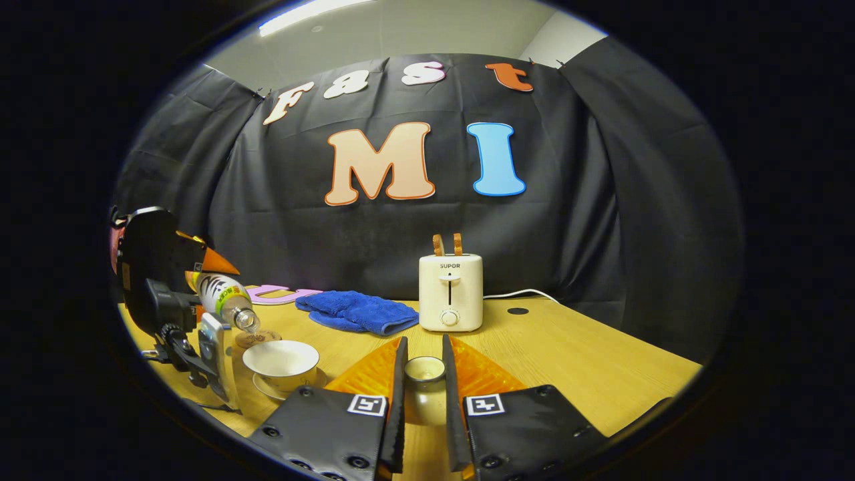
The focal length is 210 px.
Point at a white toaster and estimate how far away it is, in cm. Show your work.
Location: (449, 272)
Edges: (419, 291), (482, 291)
Size in the image = 482 - 419 = 63 px
True size ≈ 12.3 cm
Depth = focal length · true size / size in the image = 210 · 12.3 / 63 = 41.0 cm
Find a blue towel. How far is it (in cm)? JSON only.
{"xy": [349, 311], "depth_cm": 44.6}
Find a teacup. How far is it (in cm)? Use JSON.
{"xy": [280, 359], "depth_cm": 15.5}
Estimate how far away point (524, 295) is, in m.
0.61
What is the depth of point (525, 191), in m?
0.59
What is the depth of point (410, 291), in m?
0.68
